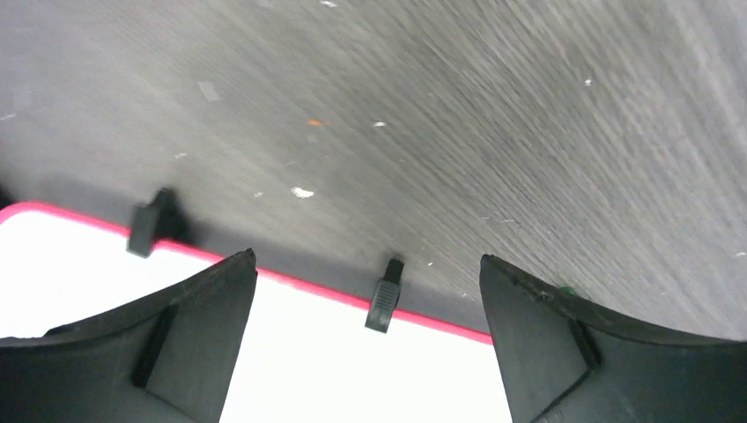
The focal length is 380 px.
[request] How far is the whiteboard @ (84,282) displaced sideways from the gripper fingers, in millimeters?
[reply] 168 millimeters left
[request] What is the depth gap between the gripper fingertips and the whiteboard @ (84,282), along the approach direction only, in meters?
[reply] 0.029 meters
